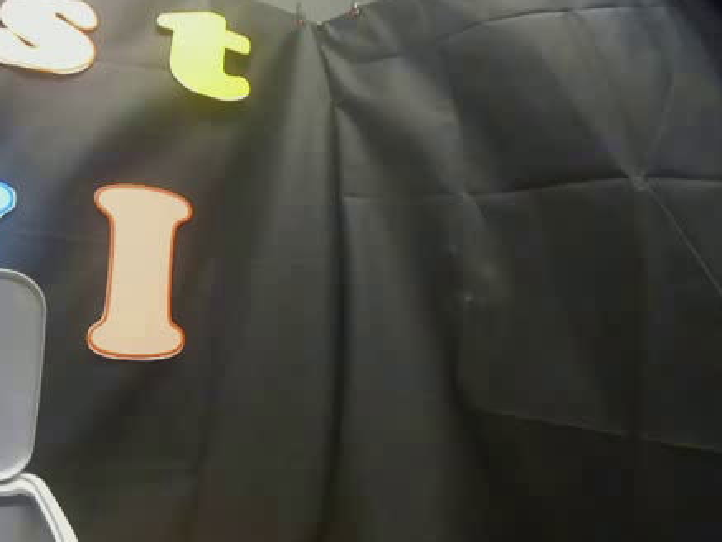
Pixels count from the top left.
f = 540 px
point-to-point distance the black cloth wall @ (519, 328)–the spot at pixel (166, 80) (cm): 74.4
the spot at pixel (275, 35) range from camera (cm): 108.9
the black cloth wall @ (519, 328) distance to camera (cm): 80.8
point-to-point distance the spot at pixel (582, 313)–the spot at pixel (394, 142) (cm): 49.5
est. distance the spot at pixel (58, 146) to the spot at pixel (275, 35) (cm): 63.2
